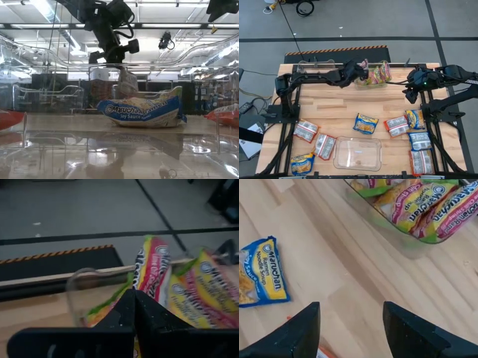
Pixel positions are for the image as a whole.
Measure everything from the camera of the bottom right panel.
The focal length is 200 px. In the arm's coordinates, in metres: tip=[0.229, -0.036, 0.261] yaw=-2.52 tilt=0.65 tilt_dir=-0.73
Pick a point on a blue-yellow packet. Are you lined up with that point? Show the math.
Blue-yellow packet: pixel (254, 278)
Spot straight below the gripper: (364, 324)
Error right in the picture ≈ -0.205 m
Error up in the picture ≈ 0.083 m
Picture right, in the arm's axes = (cos(yaw), sin(yaw)) = (cos(-2.52), sin(-2.52)) = (-0.813, -0.582)
Picture up, in the arm's axes = (-sin(yaw), cos(yaw)) = (0.582, -0.813)
Move = error right * picture right + error up * picture up = -0.205 * (-0.813, -0.582) + 0.083 * (0.582, -0.813) = (0.215, 0.052) m
Target = tip + move = (0.229, -0.036) + (0.215, 0.052) = (0.444, 0.016) m
Length of the move = sqrt(0.215^2 + 0.052^2) = 0.221 m
Lined up (within 0.02 m)? 0.221 >= 0.02, so no
